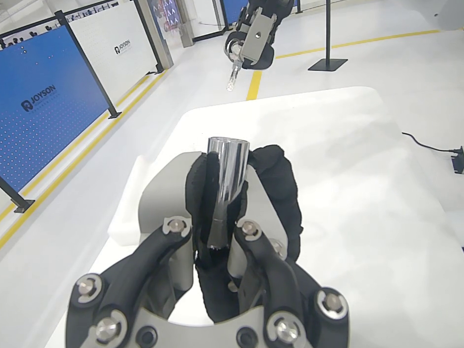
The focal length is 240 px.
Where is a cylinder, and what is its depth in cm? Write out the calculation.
Pixel: (226, 153)
Edges: (218, 249), (229, 138)
Span in the image = sqrt((229 - 218)^2 + (249 - 138)^2) = 112 px
Physical span: about 5.1 cm
Distance = focal length * physical span / span in the image = 240 * 5.1 / 112 = 10.9 cm
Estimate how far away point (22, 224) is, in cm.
175.4
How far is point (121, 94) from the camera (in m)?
3.154
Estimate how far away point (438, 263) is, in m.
0.290
